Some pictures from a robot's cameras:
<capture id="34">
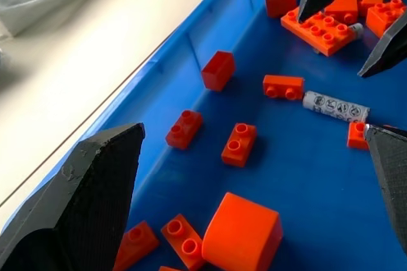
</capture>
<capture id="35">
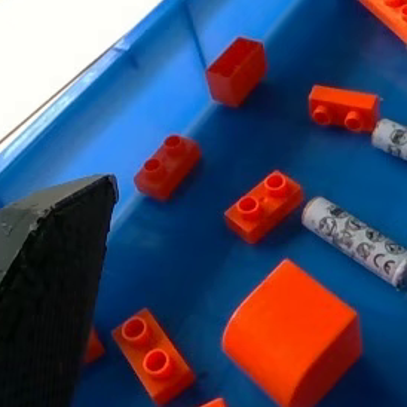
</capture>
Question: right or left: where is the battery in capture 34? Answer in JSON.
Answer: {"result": "right"}

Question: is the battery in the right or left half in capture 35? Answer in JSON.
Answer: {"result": "right"}

